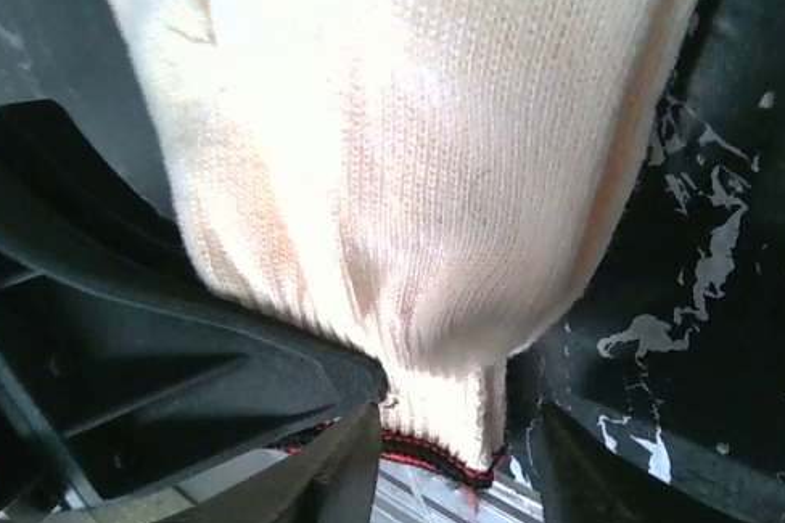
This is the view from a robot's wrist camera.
Query: how far is the white knit glove away from the gripper tips
[inches] A rough figure will do. Leave out the unit.
Result: 3
